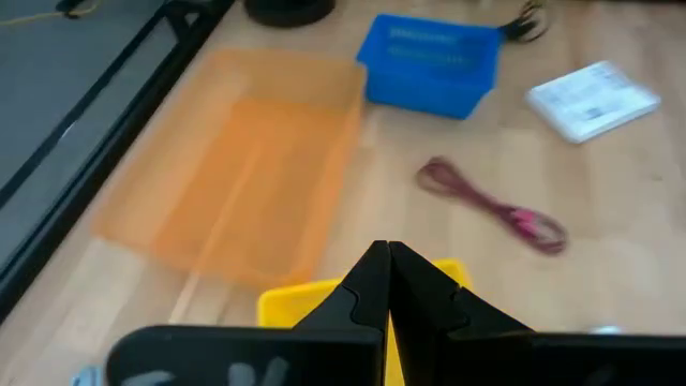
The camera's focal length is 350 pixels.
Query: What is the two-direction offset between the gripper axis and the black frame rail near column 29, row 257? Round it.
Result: The move is 31 cm to the left and 11 cm down.
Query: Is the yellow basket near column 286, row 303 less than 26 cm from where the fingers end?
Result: yes
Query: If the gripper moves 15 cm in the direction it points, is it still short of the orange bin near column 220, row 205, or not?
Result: yes
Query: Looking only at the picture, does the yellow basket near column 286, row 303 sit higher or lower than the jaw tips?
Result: The yellow basket near column 286, row 303 is lower in the picture.
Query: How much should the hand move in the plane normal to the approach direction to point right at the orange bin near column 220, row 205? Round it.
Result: In the gripper frame, pointing the fingers straight at the orange bin near column 220, row 205 calls for a shift of 14 cm to the left and 8 cm down.
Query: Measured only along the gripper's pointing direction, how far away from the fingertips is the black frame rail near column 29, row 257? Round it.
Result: Roughly 19 cm.
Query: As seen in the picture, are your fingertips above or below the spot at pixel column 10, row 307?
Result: In the picture, the fingertips are above the spot at pixel column 10, row 307.
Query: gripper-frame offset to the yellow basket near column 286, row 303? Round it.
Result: In the gripper frame, the offset from the fingertips to the yellow basket near column 286, row 303 is 6 cm to the left, 11 cm down and 12 cm forward.
